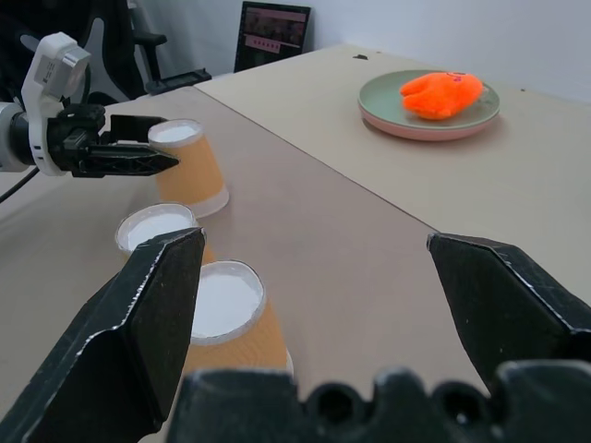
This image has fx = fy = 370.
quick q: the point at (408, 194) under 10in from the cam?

No.

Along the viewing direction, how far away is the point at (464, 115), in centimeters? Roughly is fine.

49

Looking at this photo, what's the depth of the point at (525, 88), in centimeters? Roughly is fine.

57

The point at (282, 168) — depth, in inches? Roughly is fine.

18

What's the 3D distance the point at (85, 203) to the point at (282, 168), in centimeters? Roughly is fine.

24

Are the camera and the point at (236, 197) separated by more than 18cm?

Yes.

